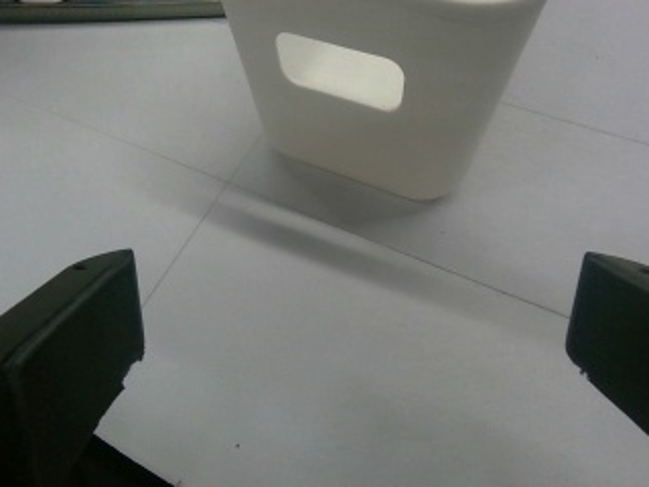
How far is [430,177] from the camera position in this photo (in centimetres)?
16.7

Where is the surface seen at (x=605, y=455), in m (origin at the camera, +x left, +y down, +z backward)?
(-0.091, 0.069, -0.144)

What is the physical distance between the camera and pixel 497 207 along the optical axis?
0.186m

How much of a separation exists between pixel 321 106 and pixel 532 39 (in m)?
0.146

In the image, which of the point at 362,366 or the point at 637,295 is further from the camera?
the point at 362,366

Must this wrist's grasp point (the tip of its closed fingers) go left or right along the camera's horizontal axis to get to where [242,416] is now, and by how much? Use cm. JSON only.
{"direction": "left", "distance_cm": 3.4}

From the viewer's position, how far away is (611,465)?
143 millimetres

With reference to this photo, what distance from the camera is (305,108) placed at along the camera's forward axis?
0.159 metres

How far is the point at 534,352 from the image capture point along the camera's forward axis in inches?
6.28

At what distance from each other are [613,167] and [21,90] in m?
0.294

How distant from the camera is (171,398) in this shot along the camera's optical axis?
0.156 meters

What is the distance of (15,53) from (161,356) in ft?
0.671

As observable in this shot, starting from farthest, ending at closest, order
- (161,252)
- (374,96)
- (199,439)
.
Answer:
1. (374,96)
2. (161,252)
3. (199,439)

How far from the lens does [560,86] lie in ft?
0.709

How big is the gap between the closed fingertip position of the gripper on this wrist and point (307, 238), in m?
0.072

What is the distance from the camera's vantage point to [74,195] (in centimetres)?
19.7

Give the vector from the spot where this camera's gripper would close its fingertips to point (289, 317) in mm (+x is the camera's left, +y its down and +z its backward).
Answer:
(19, 22, -55)

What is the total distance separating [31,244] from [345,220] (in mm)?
136

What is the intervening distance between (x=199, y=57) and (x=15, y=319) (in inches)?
8.04

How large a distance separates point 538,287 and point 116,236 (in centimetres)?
17.3

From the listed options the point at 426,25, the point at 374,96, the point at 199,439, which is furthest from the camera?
the point at 374,96

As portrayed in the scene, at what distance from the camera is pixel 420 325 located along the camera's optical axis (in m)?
0.165

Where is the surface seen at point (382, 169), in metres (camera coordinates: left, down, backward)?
(-0.022, -0.029, -0.173)

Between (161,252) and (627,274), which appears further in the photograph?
(161,252)

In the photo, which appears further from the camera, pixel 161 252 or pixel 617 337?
pixel 161 252

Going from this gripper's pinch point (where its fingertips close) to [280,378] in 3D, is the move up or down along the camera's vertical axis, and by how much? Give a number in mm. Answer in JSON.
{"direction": "down", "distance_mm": 42}

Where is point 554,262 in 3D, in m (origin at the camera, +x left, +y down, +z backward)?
(-0.090, 0.008, -0.175)
